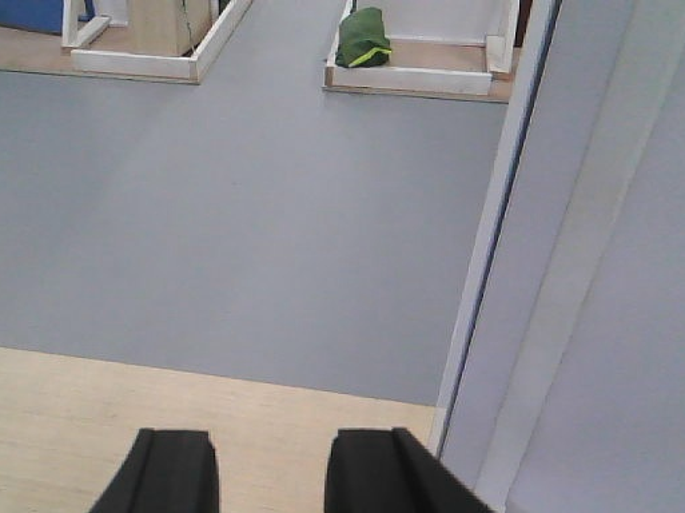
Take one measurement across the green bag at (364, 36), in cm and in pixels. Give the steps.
Real size ≈ 19.4 cm
Edge pixels: (340, 34), (387, 39)
Size in the image = √((387 − 340)² + (39 − 34)²) = 47 px
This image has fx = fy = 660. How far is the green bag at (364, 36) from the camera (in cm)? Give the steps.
Depth = focal length × real size ÷ size in the image = 660 × 19.4 ÷ 47 = 272.4 cm
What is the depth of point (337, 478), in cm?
11.7
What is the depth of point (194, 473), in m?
0.105
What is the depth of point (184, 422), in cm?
134.5
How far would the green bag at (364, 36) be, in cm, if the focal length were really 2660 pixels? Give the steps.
Depth = focal length × real size ÷ size in the image = 2660 × 19.4 ÷ 47 = 1098.0 cm
